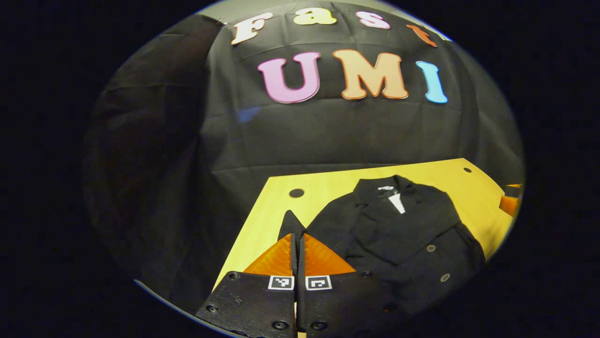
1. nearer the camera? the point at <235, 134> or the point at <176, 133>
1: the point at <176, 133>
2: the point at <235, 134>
1
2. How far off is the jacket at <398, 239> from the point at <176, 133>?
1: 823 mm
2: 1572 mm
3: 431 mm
1
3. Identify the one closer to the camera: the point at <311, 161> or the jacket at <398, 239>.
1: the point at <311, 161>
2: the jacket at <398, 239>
2
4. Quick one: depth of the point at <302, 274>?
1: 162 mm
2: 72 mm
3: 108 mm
2
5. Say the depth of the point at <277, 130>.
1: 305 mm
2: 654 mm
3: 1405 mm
2
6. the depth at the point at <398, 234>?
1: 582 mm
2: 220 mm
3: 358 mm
2
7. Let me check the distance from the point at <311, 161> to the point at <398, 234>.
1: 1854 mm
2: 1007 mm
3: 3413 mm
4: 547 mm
4
